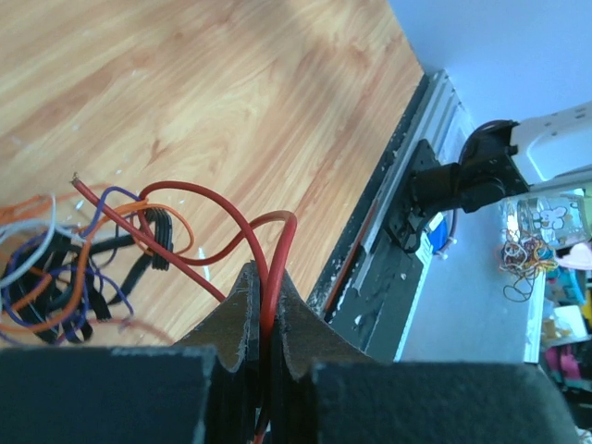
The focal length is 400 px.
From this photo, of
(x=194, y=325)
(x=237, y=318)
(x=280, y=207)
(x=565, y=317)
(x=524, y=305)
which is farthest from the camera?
(x=565, y=317)

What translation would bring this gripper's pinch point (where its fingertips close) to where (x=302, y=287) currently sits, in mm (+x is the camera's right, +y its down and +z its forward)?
(18, 46, 252)

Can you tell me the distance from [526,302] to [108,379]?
3.278 feet

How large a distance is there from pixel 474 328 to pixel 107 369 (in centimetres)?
72.0

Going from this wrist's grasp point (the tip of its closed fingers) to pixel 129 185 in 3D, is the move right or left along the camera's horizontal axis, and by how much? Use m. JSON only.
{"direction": "left", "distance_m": 0.110}

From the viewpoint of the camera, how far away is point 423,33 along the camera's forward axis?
735 millimetres

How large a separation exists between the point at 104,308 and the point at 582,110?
0.49 m

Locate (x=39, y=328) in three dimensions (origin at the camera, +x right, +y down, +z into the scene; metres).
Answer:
(-0.145, 0.060, 0.214)

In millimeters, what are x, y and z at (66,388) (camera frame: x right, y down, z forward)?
(-19, 14, 31)

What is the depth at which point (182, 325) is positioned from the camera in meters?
0.30

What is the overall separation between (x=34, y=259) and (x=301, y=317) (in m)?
0.19

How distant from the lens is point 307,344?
0.08 meters

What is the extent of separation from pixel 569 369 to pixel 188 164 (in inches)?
170.07

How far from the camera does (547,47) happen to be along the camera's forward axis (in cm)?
67.6

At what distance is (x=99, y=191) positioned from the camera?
0.27 meters

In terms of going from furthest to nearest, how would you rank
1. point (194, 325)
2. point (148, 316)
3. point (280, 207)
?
1. point (280, 207)
2. point (194, 325)
3. point (148, 316)

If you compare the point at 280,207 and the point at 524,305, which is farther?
the point at 524,305

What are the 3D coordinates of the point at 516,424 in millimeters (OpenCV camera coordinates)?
(17, 16, 32)

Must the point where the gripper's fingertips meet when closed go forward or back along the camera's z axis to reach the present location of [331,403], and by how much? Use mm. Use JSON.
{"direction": "back", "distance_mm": 115}

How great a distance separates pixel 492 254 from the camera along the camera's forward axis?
78.0cm

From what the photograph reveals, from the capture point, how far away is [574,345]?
3639 mm

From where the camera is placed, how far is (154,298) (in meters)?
0.29

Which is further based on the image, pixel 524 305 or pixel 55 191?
pixel 524 305

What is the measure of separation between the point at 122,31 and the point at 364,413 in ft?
1.13

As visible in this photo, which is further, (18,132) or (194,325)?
(194,325)

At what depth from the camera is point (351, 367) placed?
0.03 meters

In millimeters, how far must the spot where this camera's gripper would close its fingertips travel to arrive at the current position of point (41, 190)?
181
